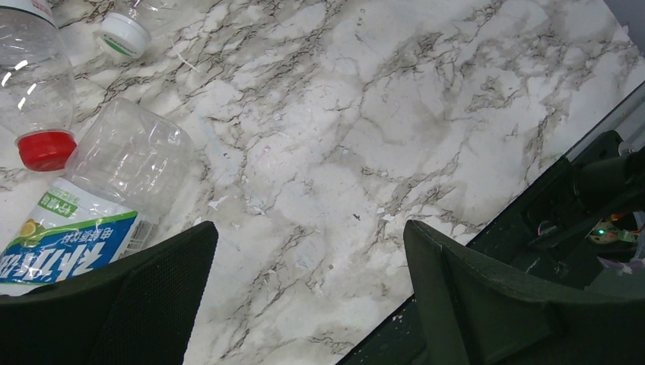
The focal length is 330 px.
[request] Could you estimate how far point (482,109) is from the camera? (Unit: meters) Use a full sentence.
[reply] From where the picture was taken, point (482,109) is about 0.386 metres away.
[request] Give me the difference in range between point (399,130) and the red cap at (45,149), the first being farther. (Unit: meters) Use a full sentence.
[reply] From the viewpoint, point (399,130) is farther than the red cap at (45,149) by approximately 0.129 metres.
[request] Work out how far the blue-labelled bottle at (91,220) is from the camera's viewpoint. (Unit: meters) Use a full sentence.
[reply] The distance between the lens and the blue-labelled bottle at (91,220) is 0.203 metres.
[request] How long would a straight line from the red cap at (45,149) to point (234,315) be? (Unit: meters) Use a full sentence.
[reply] The distance separating the red cap at (45,149) and point (234,315) is roughly 0.183 metres.
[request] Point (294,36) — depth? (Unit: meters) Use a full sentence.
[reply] Point (294,36) sits 0.338 metres from the camera.
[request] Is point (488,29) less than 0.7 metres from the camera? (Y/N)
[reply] Y
